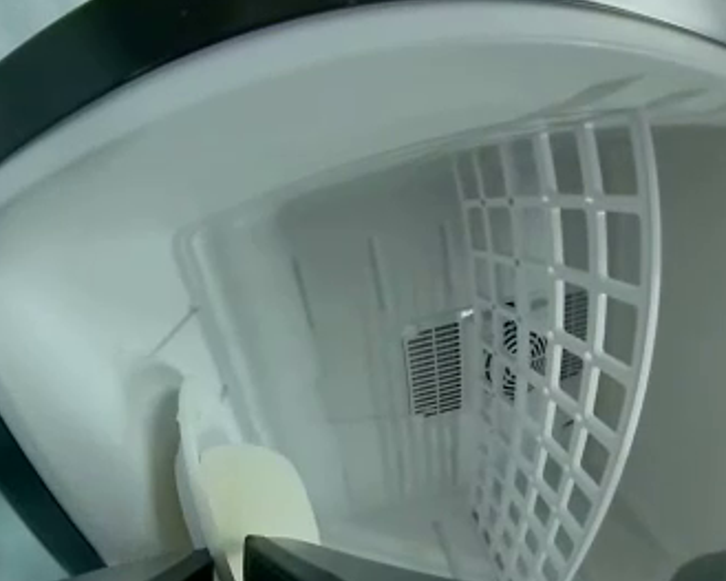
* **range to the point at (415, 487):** 0.33 metres
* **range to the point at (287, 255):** 0.25 metres
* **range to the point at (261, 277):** 0.25 metres
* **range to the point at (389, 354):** 0.29 metres
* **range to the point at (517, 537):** 0.23 metres
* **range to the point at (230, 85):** 0.05 metres
